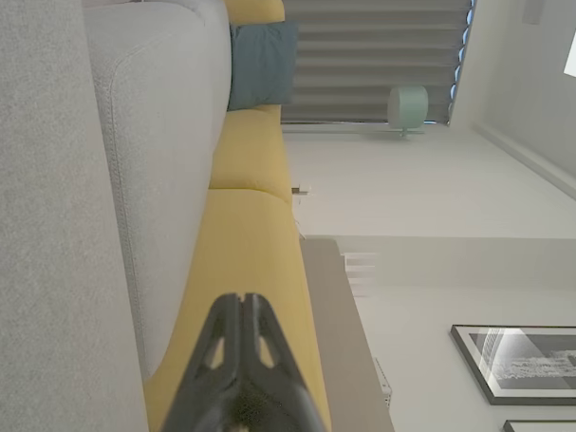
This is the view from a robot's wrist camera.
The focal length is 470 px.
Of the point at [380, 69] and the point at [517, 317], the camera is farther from the point at [380, 69].
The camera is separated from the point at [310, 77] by 3.77 m.
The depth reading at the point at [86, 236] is 0.33 m.
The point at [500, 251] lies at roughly 2.25 m from the camera.
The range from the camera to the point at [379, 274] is 2.25 m.
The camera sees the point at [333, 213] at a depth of 2.36 m.
